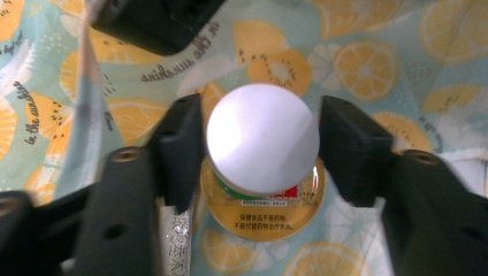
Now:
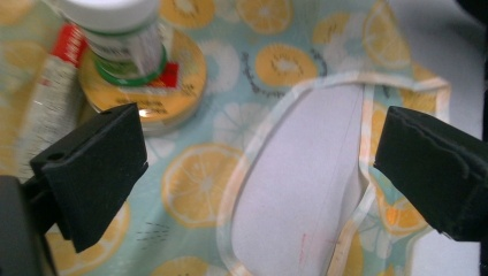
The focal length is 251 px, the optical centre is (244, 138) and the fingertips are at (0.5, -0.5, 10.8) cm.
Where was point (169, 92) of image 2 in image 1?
[290, 202]
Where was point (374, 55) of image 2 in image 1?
out of view
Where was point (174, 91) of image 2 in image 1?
[295, 200]
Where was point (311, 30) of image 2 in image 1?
[422, 96]
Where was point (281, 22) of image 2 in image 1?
[385, 83]
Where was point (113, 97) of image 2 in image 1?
[237, 213]
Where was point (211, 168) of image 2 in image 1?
[327, 272]
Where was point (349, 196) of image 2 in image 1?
out of view
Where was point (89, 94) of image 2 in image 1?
[214, 211]
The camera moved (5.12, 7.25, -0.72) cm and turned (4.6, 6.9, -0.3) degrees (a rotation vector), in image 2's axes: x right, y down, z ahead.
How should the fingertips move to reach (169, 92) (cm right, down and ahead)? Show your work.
Same point in image 1: (290, 202)
Lens distortion: small
Corrected for the turn = (290, 202) rotated by (-4.6, -6.9, 0.3) degrees = (260, 223)
Parallax in y = 223 - 92 = 131 px
Pixels from centre = 223 - 138 = 85 px
Depth = (focal length * move down - pixels from centre * move ahead) / parallax = (251 * 7.25 - 85 * (-0.72)) / 131 = (1819.75 - (-61.2)) / 131 = 1880.95 / 131 = 14.4 cm
Right of the camera = (x - centre x) * depth / focal length = (169 - 244) * 14.4 / 251 = -4.3 cm
Down from the camera = (y - centre y) * depth / focal length = (92 - 138) * 14.4 / 251 = -2.6 cm
From the fingertips = (right, down, depth) - fingertips = (-4.3, -2.6, 14.4) - (0.5, -0.5, 10.8) = (-4.8, -2.1, 3.6) cm
Between the fingers? no
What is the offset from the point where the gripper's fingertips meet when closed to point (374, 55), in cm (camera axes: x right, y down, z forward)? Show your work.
Same point in image 1: out of view, so can't triangulate
Depth ~ 18.1 cm
Right of the camera = (x - centre x) * depth / focal length = (374 - 244) * 18.1 / 251 = 9.4 cm
Down from the camera = (y - centre y) * depth / focal length = (55 - 138) * 18.1 / 251 = -6.0 cm
From the fingertips = (right, down, depth) - fingertips = (9.4, -6.0, 18.1) - (0.5, -0.5, 10.8) = (8.9, -5.5, 7.3) cm
Between the fingers? no
